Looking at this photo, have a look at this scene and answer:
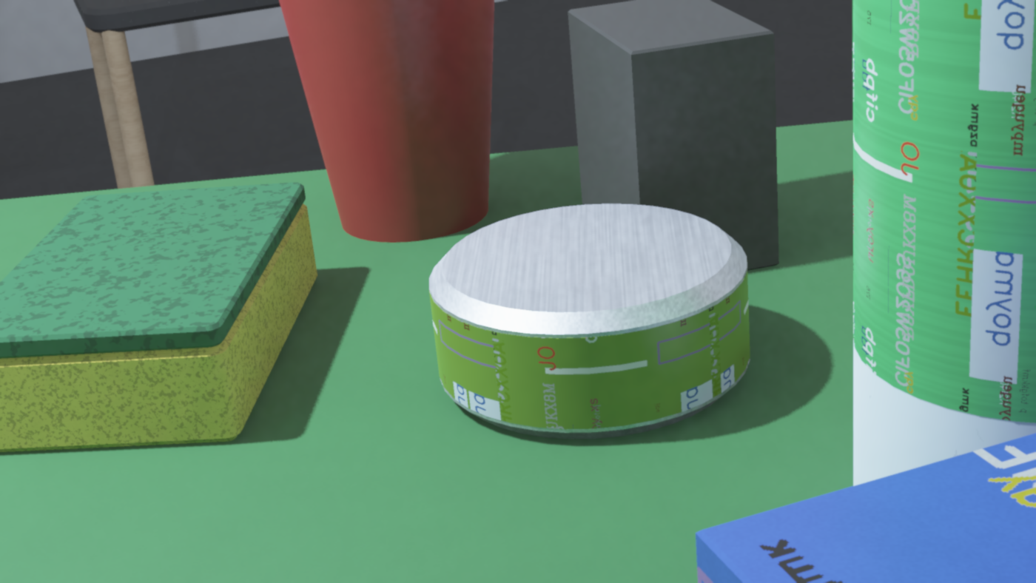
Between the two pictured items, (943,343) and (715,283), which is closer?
(943,343)

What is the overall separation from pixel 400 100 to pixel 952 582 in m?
0.308

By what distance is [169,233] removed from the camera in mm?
445

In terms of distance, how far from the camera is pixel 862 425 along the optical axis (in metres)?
0.319

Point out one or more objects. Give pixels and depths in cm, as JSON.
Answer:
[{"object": "sponge", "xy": [152, 317], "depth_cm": 38.6}, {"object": "can", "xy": [591, 319], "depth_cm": 36.1}]

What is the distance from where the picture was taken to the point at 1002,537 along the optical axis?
23.1 cm

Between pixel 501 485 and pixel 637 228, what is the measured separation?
0.091 m

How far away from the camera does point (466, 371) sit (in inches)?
15.01

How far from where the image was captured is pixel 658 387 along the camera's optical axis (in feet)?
1.209

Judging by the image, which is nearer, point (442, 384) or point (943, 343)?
point (943, 343)

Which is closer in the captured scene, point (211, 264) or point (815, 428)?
point (815, 428)

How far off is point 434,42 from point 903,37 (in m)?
0.237

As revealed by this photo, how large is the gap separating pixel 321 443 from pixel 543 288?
0.071 m

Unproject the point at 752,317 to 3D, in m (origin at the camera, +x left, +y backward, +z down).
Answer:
(-0.068, -0.435, 0.007)

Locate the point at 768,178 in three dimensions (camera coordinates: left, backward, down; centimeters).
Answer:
(-7.7, -45.6, -3.5)

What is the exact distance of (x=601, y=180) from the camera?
0.486m

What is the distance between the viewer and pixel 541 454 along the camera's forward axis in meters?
0.371

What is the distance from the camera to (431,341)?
1.440 feet
